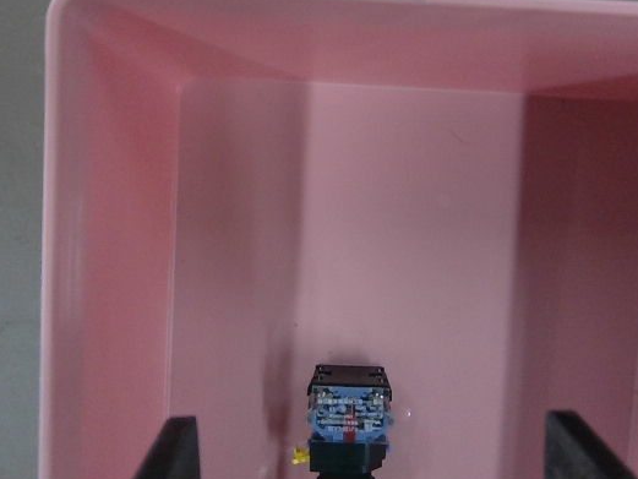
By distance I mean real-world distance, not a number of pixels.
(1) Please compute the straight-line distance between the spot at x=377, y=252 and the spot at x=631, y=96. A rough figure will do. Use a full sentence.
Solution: The direct distance between the spot at x=377, y=252 and the spot at x=631, y=96 works out to 13 cm.
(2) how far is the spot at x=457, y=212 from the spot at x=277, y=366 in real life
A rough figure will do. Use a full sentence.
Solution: Taking depth into account, the spot at x=277, y=366 and the spot at x=457, y=212 are 11 cm apart.
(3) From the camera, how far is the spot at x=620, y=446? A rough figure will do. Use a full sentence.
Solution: The spot at x=620, y=446 lies at roughly 26 cm from the camera.
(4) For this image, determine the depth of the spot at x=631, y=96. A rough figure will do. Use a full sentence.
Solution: The spot at x=631, y=96 sits 24 cm from the camera.
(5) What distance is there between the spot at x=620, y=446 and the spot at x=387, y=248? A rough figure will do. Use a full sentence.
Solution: Taking depth into account, the spot at x=620, y=446 and the spot at x=387, y=248 are 14 cm apart.
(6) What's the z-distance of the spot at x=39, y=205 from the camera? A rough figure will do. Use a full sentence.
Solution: The depth at the spot at x=39, y=205 is 26 cm.
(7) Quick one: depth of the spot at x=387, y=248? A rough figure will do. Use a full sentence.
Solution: From the viewpoint of this photo, the spot at x=387, y=248 is 26 cm away.
